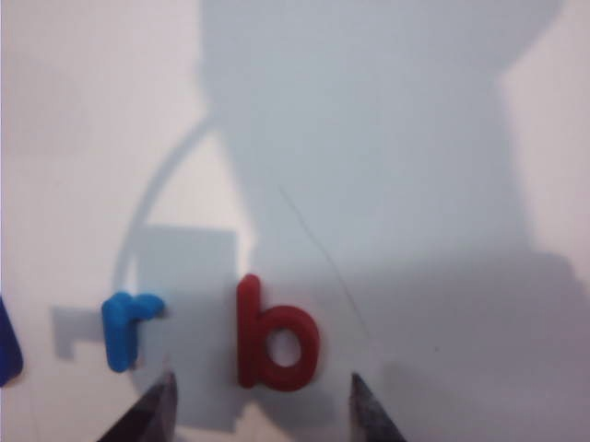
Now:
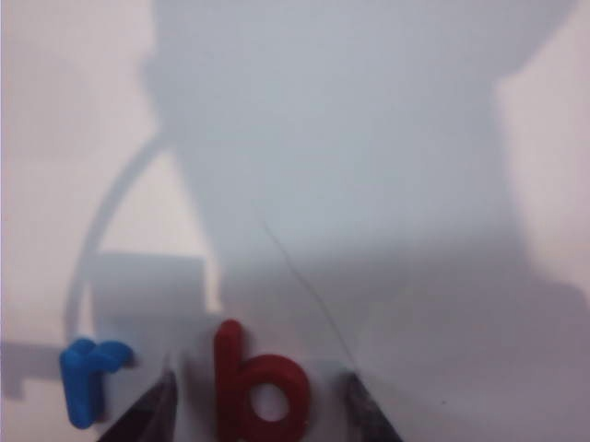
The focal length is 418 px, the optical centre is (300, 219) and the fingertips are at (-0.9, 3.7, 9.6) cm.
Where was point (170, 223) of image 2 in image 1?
[208, 193]
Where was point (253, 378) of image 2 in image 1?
[270, 325]
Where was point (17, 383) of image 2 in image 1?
[68, 346]
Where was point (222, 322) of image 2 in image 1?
[244, 276]
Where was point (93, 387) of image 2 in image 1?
[130, 334]
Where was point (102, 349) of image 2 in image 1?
[140, 299]
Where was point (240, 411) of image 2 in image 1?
[258, 355]
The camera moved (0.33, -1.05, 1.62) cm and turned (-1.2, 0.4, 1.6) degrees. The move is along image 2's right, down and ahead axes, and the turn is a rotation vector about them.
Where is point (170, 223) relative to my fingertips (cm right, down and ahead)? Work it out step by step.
In image 1: (208, 193)
Lens distortion: small
With the camera's turn undone = (208, 193) rotated by (1.2, -0.4, -1.6) degrees = (204, 187)
Parallax in y = 187 - 223 = -36 px
Pixels from centre = 187 - 219 = -32 px
Depth = (focal length * move down - pixels from centre * move ahead) / parallax = (418 * (-1.05) - (-32) * 1.62) / (-36) = (-438.9 - (-51.84)) / (-36) = -387.06 / (-36) = 10.8 cm
Right of the camera = (x - centre x) * depth / focal length = (170 - 300) * 10.8 / 418 = -3.4 cm
Down from the camera = (y - centre y) * depth / focal length = (223 - 219) * 10.8 / 418 = 0.1 cm
From the fingertips = (right, down, depth) - fingertips = (-3.4, 0.1, 10.8) - (-0.9, 3.7, 9.6) = (-2.5, -3.6, 1.2) cm
Between the fingers? no
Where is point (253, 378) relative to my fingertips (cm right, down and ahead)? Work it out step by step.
In image 1: (270, 325)
Lens distortion: small
With the camera's turn undone = (270, 325) rotated by (1.2, -0.4, -1.6) degrees = (270, 317)
Parallax in y = 317 - 378 = -61 px
Pixels from centre = 317 - 219 = 98 px
Depth = (focal length * move down - pixels from centre * move ahead) / parallax = (418 * (-1.05) - 98 * 1.62) / (-61) = (-438.9 - 158.76) / (-61) = -597.66 / (-61) = 9.8 cm
Right of the camera = (x - centre x) * depth / focal length = (253 - 300) * 9.8 / 418 = -1.1 cm
Down from the camera = (y - centre y) * depth / focal length = (378 - 219) * 9.8 / 418 = 3.7 cm
From the fingertips = (right, down, depth) - fingertips = (-1.1, 3.7, 9.8) - (-0.9, 3.7, 9.6) = (-0.2, 0.0, 0.2) cm
Between the fingers? yes
